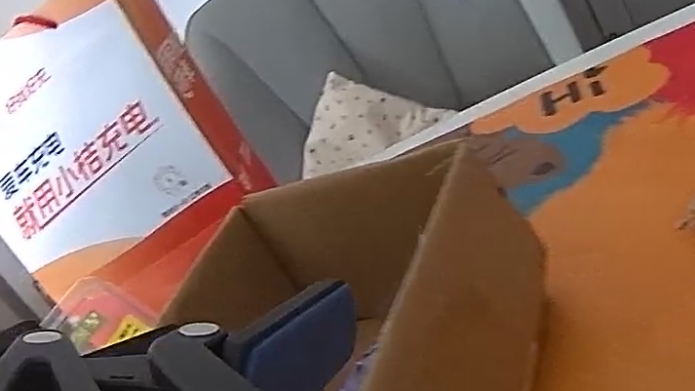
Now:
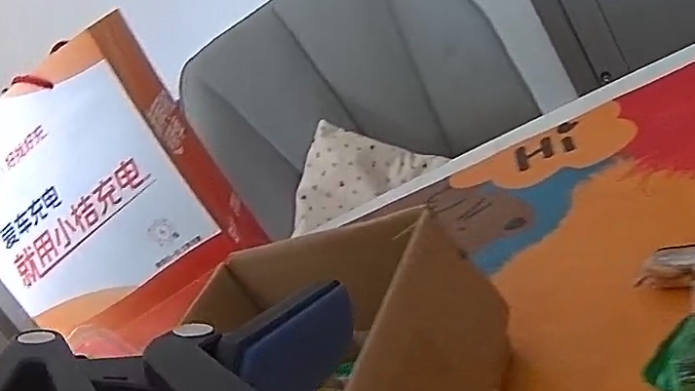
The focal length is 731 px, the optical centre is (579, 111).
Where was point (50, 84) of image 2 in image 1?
[54, 24]
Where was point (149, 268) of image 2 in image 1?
[155, 218]
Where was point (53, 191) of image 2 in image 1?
[55, 138]
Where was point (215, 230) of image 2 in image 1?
[226, 177]
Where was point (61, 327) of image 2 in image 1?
[62, 282]
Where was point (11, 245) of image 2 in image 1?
[10, 195]
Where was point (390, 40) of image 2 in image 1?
out of view
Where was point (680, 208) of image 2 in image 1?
out of view
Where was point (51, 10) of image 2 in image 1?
out of view
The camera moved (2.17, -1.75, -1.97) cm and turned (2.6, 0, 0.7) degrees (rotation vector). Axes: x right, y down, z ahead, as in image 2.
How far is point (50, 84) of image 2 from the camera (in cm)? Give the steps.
Match in image 1: (54, 24)
Lens distortion: too large to triangulate
Estimated depth ≈ 42.9 cm
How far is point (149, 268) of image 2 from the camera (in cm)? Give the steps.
Match in image 1: (155, 218)
Lens distortion: too large to triangulate
Estimated depth ≈ 48.9 cm
